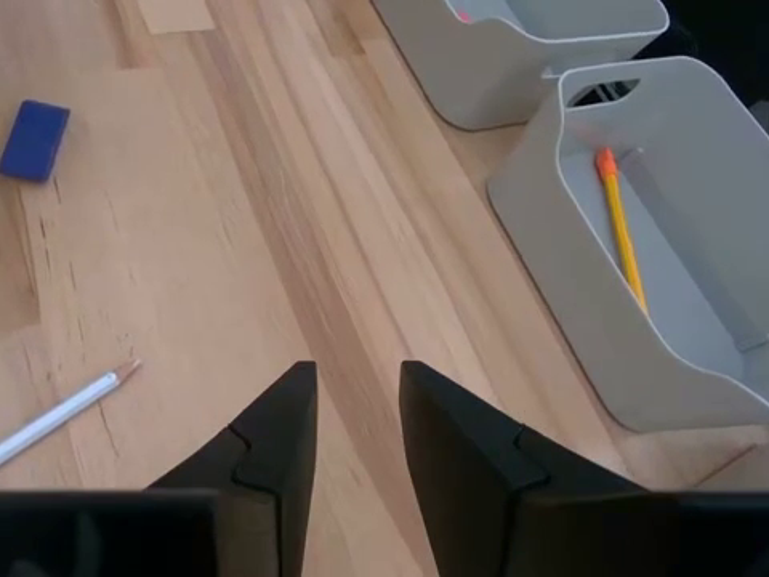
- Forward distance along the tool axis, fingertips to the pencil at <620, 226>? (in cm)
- 23.6cm
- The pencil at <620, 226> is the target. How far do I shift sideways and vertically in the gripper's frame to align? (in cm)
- 18.9cm right, 2.2cm down
